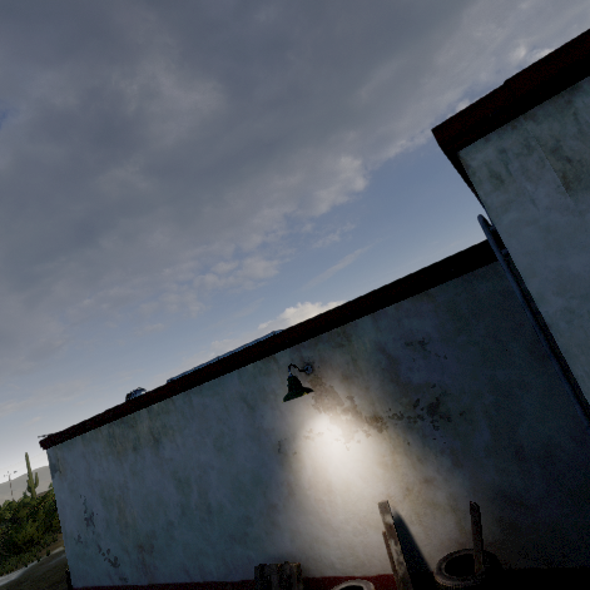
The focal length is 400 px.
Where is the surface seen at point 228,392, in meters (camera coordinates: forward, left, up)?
(6.72, 1.15, -1.65)

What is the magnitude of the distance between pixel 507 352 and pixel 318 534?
3669 mm

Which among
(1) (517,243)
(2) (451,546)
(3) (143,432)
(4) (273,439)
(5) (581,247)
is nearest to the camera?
(5) (581,247)

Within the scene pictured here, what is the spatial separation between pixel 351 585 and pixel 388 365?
109 inches

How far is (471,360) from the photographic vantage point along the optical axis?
4.85m

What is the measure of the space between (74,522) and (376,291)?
29.6 ft

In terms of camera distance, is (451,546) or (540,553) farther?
(451,546)

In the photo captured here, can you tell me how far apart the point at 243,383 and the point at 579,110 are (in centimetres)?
538

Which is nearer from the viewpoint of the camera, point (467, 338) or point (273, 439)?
point (467, 338)

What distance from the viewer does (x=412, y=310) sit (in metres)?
5.18

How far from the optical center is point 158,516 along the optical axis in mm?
7633

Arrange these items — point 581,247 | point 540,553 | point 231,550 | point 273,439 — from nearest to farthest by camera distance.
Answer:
point 581,247
point 540,553
point 273,439
point 231,550

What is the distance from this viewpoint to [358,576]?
18.3ft

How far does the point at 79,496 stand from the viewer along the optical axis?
9.01 meters

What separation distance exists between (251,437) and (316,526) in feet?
5.14

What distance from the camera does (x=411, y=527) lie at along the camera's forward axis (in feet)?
17.1

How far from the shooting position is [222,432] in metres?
6.80

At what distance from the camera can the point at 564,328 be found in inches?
120

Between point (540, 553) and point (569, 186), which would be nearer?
point (569, 186)

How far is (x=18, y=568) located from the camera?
2090 cm

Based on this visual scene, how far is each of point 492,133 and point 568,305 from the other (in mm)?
1426

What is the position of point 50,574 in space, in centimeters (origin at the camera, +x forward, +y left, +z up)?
(1626, 1019, -1159)

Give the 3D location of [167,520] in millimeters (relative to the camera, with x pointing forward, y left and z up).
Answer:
(7511, 2440, -4248)
